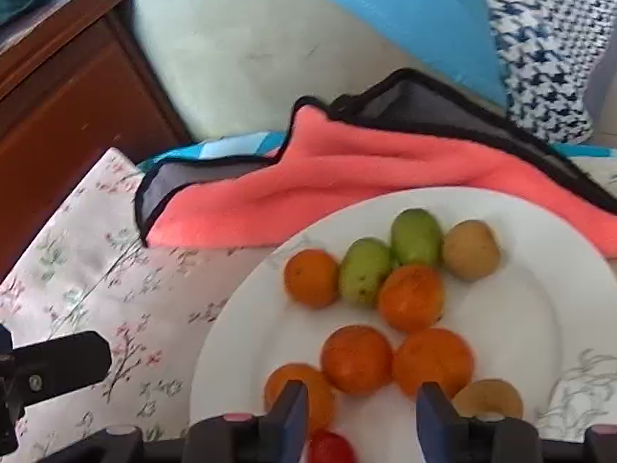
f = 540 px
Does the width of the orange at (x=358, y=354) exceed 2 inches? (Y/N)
N.
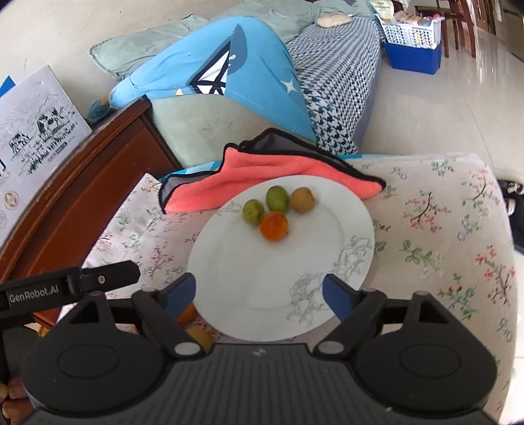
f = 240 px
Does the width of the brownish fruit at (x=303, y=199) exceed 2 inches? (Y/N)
N.
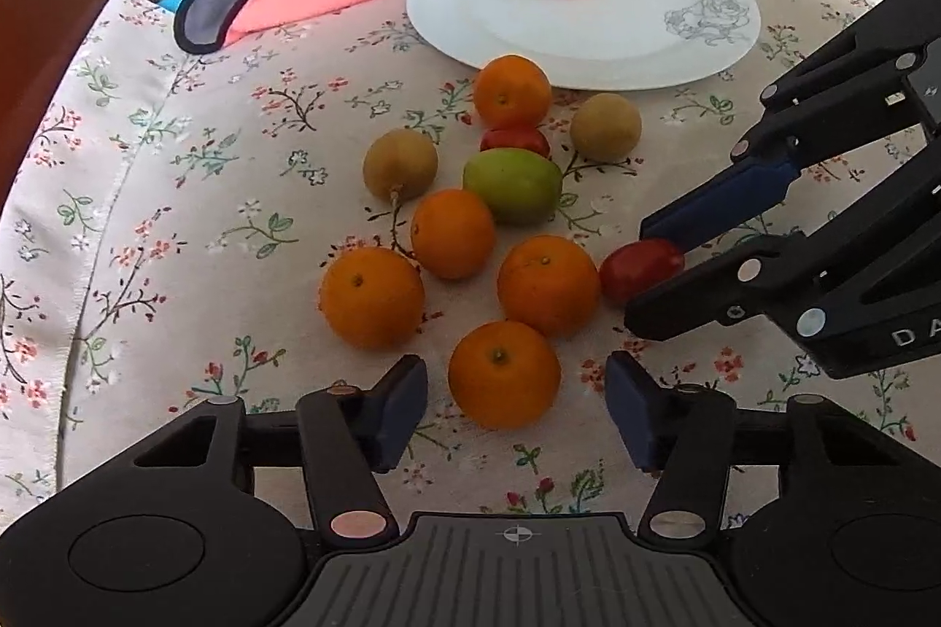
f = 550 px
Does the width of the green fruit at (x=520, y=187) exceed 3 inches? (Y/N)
N.
